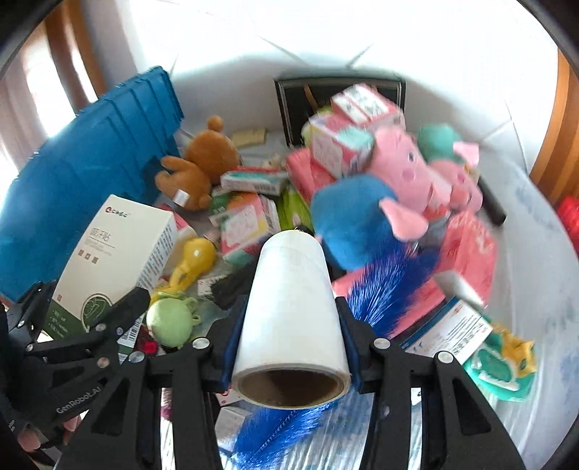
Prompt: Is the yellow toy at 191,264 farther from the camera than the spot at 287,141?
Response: no

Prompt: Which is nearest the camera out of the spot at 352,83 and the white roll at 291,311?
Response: the white roll at 291,311

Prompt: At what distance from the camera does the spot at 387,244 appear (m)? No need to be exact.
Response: 0.21 meters

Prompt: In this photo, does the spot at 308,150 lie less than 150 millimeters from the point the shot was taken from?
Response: no

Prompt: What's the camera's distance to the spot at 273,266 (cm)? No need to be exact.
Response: 12 centimeters

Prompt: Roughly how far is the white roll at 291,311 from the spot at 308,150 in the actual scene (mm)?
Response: 302 millimeters

